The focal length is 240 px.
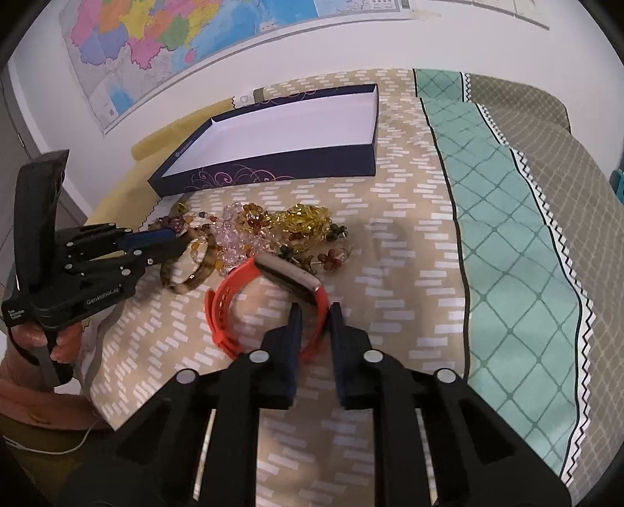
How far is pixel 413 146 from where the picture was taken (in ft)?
0.685

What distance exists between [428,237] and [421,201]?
0.113 ft

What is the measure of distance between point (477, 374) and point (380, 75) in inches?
16.16

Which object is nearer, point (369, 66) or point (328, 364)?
point (328, 364)

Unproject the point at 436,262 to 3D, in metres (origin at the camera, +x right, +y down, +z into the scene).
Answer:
(0.072, 0.007, 0.129)

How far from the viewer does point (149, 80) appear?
36.8cm

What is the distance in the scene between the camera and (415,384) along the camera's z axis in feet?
0.214

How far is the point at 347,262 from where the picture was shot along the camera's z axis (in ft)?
0.480

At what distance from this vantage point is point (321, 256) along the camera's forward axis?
5.83 inches

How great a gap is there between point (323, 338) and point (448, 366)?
0.221 ft

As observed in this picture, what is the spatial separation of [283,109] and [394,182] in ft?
0.802

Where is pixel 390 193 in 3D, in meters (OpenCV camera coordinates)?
(0.059, -0.045, 0.175)

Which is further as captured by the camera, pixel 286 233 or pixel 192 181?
pixel 192 181

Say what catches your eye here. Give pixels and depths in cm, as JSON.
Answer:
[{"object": "orange watch", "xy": [234, 289], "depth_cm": 15.0}, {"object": "beige patterned cover", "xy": [390, 273], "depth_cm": 13.4}]

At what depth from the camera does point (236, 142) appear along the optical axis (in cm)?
30.9

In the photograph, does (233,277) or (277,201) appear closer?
(233,277)

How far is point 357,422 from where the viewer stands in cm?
8.9

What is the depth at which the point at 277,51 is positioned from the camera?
1.038 ft
